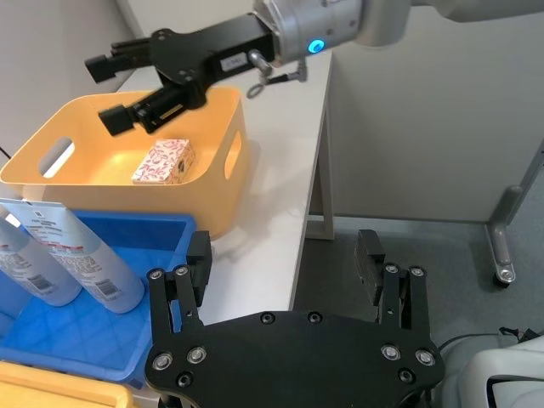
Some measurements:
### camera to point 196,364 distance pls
Approx. 4.3 inches

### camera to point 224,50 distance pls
Approx. 10.2 inches

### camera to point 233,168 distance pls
Approx. 18.1 inches

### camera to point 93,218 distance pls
Approx. 16.8 inches

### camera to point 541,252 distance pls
Approx. 45.8 inches

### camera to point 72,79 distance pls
Approx. 25.5 inches

